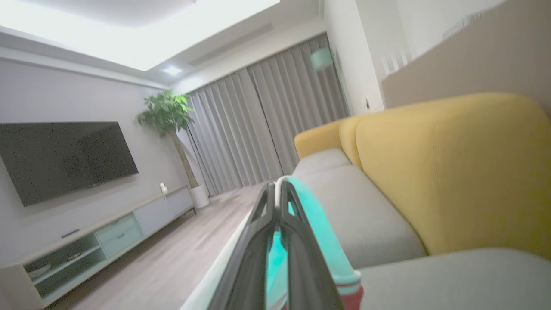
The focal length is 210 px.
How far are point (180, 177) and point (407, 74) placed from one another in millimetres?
3629

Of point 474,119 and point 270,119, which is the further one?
point 270,119

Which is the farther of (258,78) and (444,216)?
(258,78)

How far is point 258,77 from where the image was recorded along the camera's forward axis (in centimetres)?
385.3

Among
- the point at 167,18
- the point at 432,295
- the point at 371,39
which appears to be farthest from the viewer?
the point at 167,18

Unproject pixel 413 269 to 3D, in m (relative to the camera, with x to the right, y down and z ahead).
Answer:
(0.305, 0.216, 0.463)

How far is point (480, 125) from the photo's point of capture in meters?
0.480

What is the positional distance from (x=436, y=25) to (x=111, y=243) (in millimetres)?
3064

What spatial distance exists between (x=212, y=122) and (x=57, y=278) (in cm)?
318.5

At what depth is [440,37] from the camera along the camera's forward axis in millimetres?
1170

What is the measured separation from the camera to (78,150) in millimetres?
2266

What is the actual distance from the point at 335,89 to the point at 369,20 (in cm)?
207.6

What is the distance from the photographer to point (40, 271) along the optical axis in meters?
1.535

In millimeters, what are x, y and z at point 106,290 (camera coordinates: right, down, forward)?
(-1431, 1008, 1739)

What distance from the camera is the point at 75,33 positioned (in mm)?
2376

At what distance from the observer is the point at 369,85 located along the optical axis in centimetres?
195.4

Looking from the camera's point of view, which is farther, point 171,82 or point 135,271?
point 171,82

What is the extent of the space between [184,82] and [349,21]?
3.293 meters

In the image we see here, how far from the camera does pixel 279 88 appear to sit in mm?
3825

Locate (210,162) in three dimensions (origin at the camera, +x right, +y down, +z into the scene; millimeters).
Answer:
(-1341, -196, 4374)

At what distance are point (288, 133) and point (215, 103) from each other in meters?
1.526

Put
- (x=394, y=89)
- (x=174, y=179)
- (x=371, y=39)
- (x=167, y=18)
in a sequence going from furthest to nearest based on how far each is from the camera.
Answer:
(x=174, y=179), (x=167, y=18), (x=371, y=39), (x=394, y=89)

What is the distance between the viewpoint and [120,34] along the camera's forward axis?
270.0 centimetres
